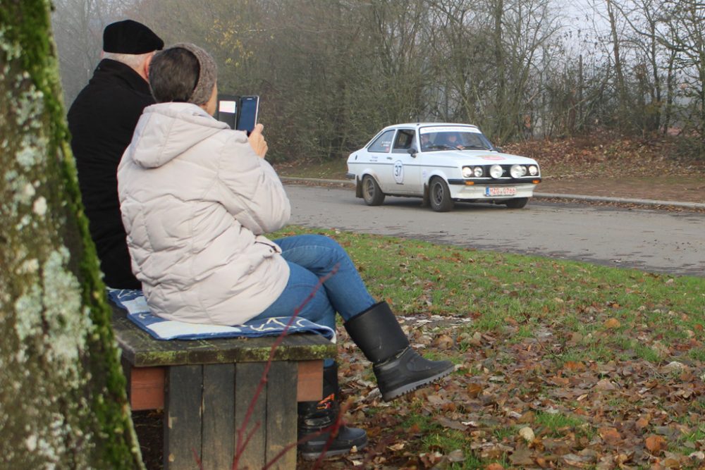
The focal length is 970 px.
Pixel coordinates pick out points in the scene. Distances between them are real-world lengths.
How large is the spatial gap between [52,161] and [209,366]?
174cm

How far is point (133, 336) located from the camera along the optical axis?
359cm

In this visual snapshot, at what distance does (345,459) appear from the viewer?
409 centimetres

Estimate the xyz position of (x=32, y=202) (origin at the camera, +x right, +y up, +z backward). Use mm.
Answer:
(-587, 60, -1772)

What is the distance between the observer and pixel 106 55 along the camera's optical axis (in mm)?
4836

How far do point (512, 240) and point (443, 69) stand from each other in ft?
58.0

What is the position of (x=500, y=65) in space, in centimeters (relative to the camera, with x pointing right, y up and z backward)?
(451, 514, -2936)

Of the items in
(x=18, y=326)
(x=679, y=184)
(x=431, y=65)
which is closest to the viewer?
(x=18, y=326)

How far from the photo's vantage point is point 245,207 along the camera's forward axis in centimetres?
371

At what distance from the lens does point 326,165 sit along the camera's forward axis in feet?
112

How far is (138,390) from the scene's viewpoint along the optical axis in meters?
3.43

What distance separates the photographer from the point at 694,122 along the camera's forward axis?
2514 centimetres

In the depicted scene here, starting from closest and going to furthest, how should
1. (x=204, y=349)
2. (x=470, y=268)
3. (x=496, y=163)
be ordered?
(x=204, y=349) < (x=470, y=268) < (x=496, y=163)

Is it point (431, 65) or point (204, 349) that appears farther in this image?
point (431, 65)

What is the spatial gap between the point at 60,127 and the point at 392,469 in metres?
2.55

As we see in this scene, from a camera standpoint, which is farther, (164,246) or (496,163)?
(496,163)

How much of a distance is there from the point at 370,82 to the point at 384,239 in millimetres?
18861

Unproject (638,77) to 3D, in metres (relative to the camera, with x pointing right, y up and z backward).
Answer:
(8.23, 4.54, -27.80)

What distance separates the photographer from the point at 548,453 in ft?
13.3

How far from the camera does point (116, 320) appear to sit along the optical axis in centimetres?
398

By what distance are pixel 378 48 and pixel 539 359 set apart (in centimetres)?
2626

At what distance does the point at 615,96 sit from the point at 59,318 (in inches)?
1131
